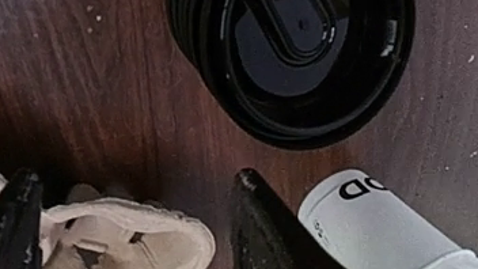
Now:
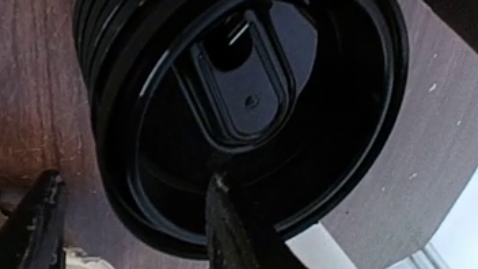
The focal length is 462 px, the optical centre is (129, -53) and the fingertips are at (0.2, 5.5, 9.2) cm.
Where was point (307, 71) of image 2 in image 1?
[344, 6]
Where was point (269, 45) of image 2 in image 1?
out of view
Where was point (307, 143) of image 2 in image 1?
[355, 63]
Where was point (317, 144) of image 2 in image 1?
[362, 62]
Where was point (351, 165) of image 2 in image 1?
[389, 68]
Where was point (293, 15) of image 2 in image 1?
out of view
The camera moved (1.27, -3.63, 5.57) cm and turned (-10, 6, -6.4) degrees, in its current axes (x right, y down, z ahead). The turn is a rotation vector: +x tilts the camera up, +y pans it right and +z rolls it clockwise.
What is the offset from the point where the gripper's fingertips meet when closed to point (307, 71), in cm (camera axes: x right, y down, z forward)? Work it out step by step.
In image 1: (344, 6)
Lens distortion: noticeable, but triangulation still works here
Corrected for the turn = (344, 6) rotated by (10, -6, 6.4) degrees = (283, -56)
Disparity in y = -56 - 71 = -127 px
Pixels from centre = -56 - (-53) = -3 px
Depth = (focal length * move down - pixels from centre * move ahead) / disparity = (462 * (-3.63) - (-3) * 5.57) / (-127) = (-1677.06 - (-16.71)) / (-127) = -1660.35 / (-127) = 13.1 cm
Right of the camera ≈ 5.5 cm
Down from the camera ≈ 3.8 cm
Offset = (right, down, depth) - fingertips = (5.5, 3.8, 13.1) - (0.2, 5.5, 9.2) = (5.3, -1.7, 3.9) cm
Would closing now pinch that exact spot? no
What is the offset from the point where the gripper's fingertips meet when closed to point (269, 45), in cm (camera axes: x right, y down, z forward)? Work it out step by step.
In image 1: out of view, so can't triangulate
Estimated depth ≈ 11.7 cm
Right of the camera ≈ 3.7 cm
Down from the camera ≈ 2.6 cm
Offset = (right, down, depth) - fingertips = (3.7, 2.6, 11.7) - (0.2, 5.5, 9.2) = (3.5, -2.9, 2.5) cm
Would closing now pinch that exact spot? no
